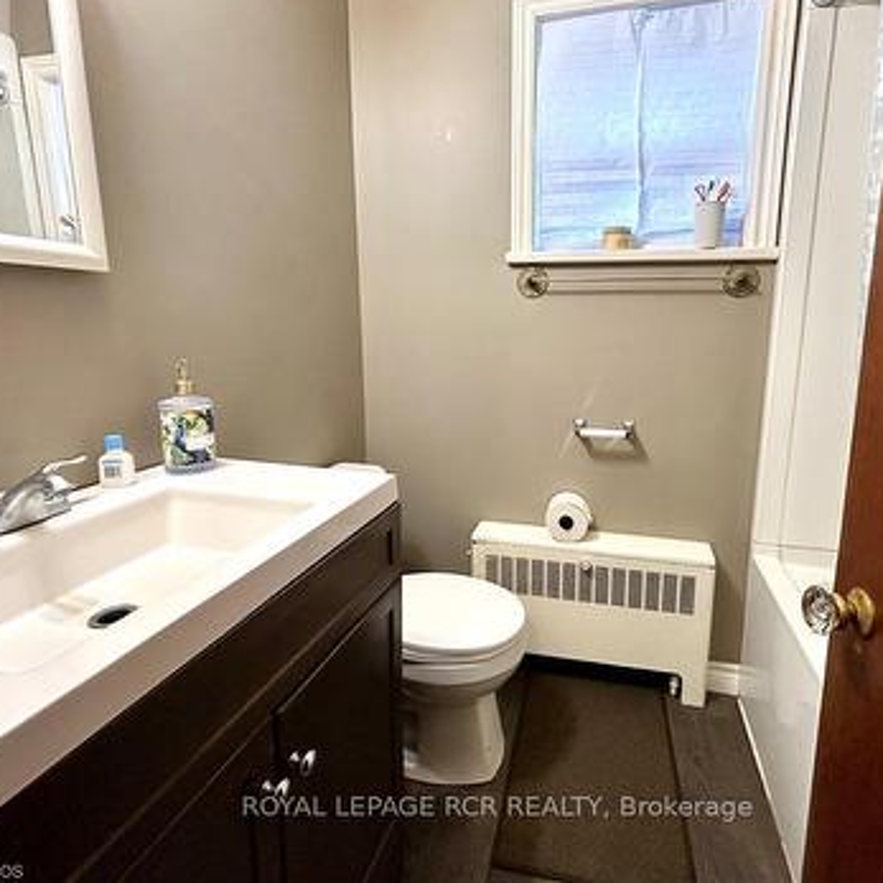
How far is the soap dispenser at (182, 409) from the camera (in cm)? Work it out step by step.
Opposite edges: (182, 358), (190, 472)
Actual size parallel to the image plane ≈ 22.0 cm
Size in pixels = √((190 − 182)² + (472 − 358)²) = 114 px
Focal length ≈ 560 px
Depth = focal length × actual size ÷ size in pixels = 560 × 22.0 ÷ 114 = 108.1 cm
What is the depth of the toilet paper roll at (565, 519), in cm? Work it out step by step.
Opposite edges: (568, 490), (568, 542)
Actual size parallel to the image plane ≈ 16.1 cm
Size in pixels = 542 − 490 = 52 px
Depth = focal length × actual size ÷ size in pixels = 560 × 16.1 ÷ 52 = 173.4 cm
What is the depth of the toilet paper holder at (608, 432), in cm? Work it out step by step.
Opposite edges: (572, 429), (637, 433)
Actual size parallel to the image plane ≈ 20.4 cm
Size in pixels = √((637 − 572)² + (433 − 429)²) = 65 px
Depth = focal length × actual size ÷ size in pixels = 560 × 20.4 ÷ 65 = 175.8 cm
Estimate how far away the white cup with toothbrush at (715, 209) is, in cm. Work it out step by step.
Opposite edges: (714, 179), (712, 249)
Actual size parallel to the image plane ≈ 19.6 cm
Size in pixels = √((714 − 712)² + (249 − 179)²) = 70 px
Depth = focal length × actual size ÷ size in pixels = 560 × 19.6 ÷ 70 = 156.8 cm
